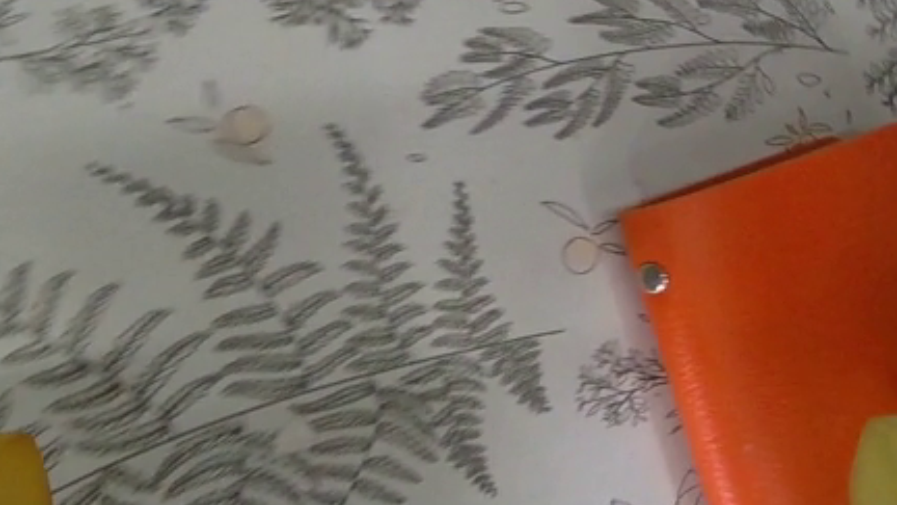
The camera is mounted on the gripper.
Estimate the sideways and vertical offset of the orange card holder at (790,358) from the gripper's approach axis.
right: 0.071m, down: 0.035m

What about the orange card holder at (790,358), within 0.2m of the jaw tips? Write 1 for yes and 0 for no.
1

